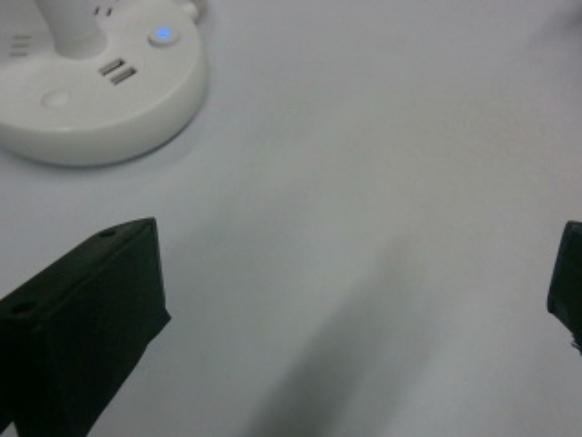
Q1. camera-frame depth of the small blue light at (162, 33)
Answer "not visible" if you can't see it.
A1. In camera coordinates, the small blue light at (162, 33) has a depth of 0.210m.

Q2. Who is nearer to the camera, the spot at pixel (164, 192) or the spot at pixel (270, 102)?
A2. Between the spot at pixel (164, 192) and the spot at pixel (270, 102), the one that comes first in depth is the spot at pixel (164, 192).

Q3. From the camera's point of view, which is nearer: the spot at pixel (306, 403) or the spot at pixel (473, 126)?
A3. When the spot at pixel (306, 403) and the spot at pixel (473, 126) are compared by distance to the camera, the closer is the spot at pixel (306, 403).

